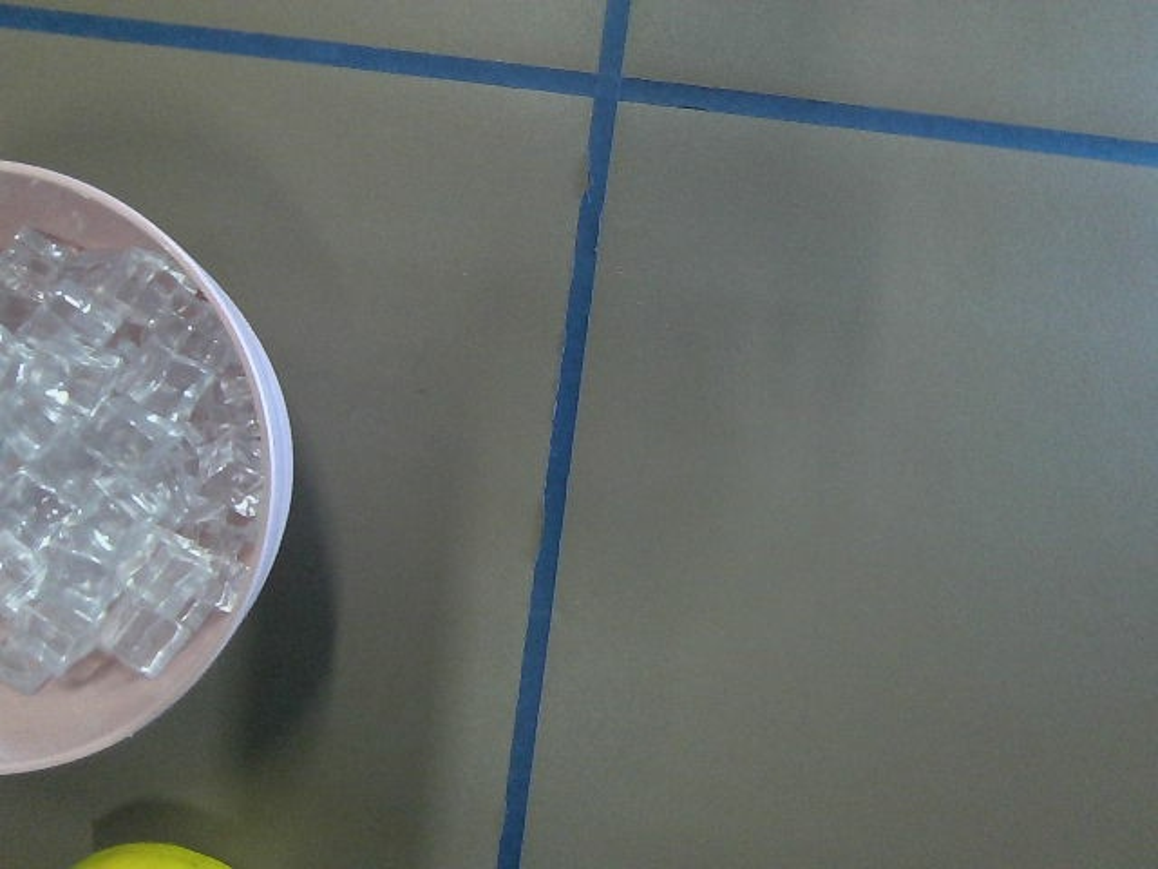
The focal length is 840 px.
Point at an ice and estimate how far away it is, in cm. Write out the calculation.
Pixel: (131, 433)
Endpoints: (132, 248), (132, 667)
Span in pixels = 667 - 248 = 419 px
Real span ~ 15.8 cm
Distance = focal length * real span / span in pixels = 840 * 15.8 / 419 = 31.7 cm
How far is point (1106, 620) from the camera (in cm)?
36.5
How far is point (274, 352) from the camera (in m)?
0.364
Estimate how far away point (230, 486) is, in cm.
32.1
